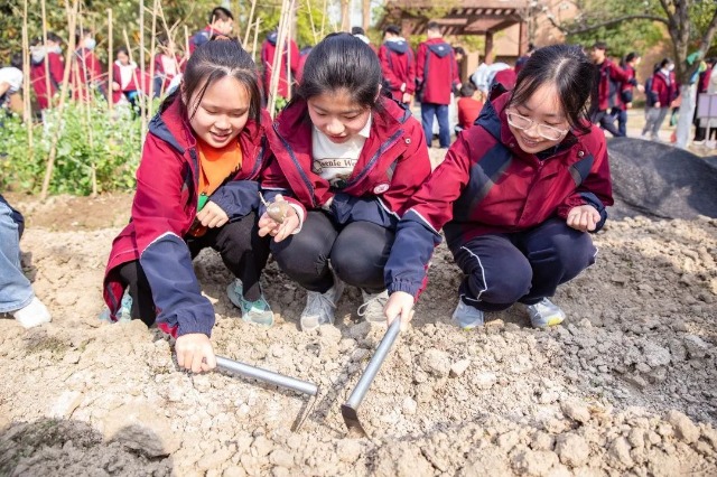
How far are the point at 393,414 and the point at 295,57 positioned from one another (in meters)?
5.54

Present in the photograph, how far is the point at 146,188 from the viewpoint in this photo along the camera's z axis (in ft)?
6.15

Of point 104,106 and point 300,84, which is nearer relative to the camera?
point 300,84

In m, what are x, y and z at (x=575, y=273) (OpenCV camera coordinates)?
(0.81, 0.13, 2.09)

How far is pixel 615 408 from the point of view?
1.60 metres

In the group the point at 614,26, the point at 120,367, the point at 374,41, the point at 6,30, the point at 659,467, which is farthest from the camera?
the point at 614,26

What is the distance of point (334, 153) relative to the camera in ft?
6.71

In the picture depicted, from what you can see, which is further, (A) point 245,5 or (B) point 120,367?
(A) point 245,5

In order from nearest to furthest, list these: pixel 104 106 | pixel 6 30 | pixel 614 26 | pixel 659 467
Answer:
pixel 659 467, pixel 104 106, pixel 6 30, pixel 614 26

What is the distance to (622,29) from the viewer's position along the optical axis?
2205cm

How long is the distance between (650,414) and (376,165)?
1.14 meters

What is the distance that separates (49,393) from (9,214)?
950 millimetres

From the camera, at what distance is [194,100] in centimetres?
184

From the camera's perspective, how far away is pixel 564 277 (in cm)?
209

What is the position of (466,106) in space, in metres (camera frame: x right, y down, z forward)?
(1.16, -1.41, 5.95)

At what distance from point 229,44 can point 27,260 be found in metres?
1.80

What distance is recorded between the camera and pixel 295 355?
6.22 feet

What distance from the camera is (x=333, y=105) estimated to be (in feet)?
5.71

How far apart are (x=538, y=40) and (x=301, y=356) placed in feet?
81.4

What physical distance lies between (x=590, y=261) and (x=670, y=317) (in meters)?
0.40

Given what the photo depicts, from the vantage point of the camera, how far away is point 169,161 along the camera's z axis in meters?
1.89

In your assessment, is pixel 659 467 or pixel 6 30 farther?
pixel 6 30

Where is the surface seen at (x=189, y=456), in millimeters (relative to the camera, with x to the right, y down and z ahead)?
(-452, 584, 1491)
